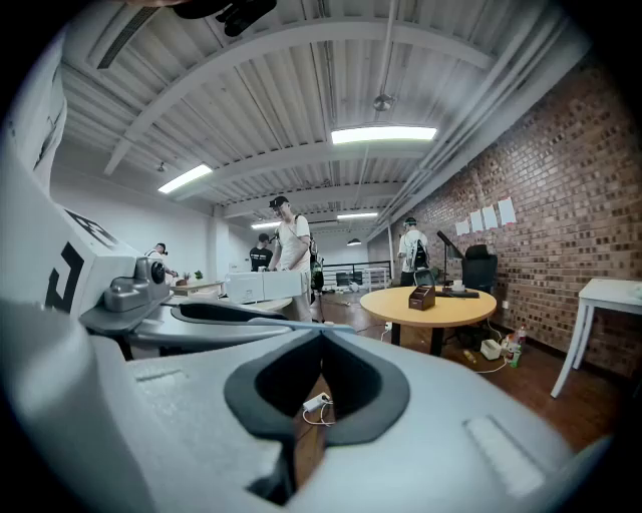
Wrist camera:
| the surface at (279, 141) observed depth | 202 cm |
| pixel of the box | (421, 297) |
